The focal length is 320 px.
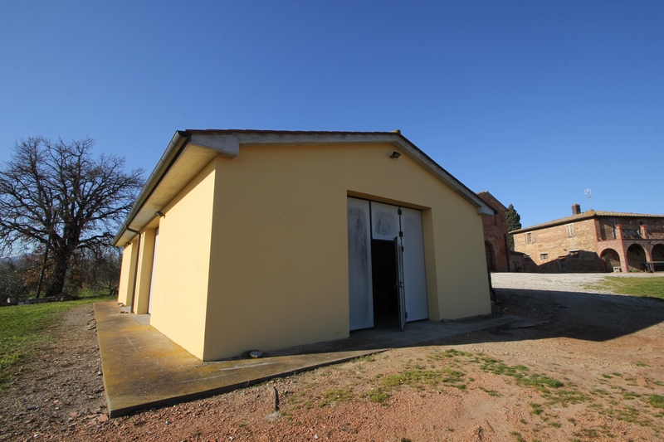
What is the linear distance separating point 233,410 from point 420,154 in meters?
7.55

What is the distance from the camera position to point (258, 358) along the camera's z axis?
4.94 meters

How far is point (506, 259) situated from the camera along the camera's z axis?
97.2 feet

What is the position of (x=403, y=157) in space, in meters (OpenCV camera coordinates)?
(1.95, -1.73, 8.62)

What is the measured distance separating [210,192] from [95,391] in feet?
9.91

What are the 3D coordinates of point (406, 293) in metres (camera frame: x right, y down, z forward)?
(1.93, 1.90, 8.28)

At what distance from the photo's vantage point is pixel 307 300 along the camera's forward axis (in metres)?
5.87

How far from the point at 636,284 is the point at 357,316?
1583 centimetres

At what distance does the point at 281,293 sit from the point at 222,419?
259cm

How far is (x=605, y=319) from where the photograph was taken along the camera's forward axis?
873cm

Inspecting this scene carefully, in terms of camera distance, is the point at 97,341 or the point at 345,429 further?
the point at 97,341

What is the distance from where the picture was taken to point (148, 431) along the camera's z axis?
2.81 m

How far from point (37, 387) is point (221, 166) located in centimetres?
379

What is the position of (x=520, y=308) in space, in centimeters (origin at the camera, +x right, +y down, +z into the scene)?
(639, 295, 1076)

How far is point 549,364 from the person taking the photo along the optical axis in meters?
4.92

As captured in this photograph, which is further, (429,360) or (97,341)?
(97,341)

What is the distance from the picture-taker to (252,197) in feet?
18.0

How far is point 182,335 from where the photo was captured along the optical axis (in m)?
5.79

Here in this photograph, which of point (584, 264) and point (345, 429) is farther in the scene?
point (584, 264)

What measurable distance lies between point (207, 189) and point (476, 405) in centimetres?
489

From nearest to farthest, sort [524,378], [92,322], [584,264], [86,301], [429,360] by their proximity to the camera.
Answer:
[524,378] → [429,360] → [92,322] → [86,301] → [584,264]

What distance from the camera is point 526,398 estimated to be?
11.7 ft

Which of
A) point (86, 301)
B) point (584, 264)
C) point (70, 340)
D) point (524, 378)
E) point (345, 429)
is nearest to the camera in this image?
point (345, 429)
